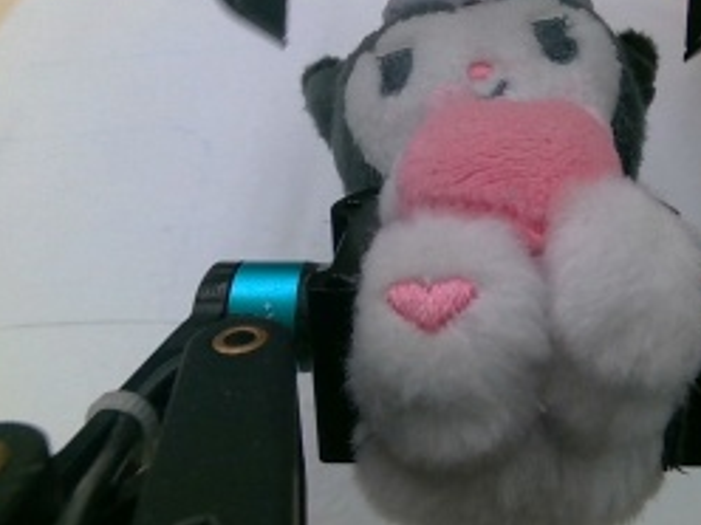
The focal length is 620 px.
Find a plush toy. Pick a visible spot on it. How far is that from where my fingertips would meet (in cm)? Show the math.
Where the fingertips would meet: at (490, 249), depth: about 11.4 cm
Plush toy: at (535, 309), depth: about 6.1 cm
Forward = object depth - fingertip depth = 6.1 - 11.4 = -5.3 cm
Right of the fingertips: about 0.0 cm
Down from the fingertips: about 0.2 cm
Total distance = sqrt(forward^2 + right^2 + down^2) = sqrt((-5.3)^2 + 0.0^2 + 0.2^2) = 5.3 cm
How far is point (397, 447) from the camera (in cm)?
6.4
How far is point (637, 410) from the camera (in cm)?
6.2
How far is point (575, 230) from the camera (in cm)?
6.5
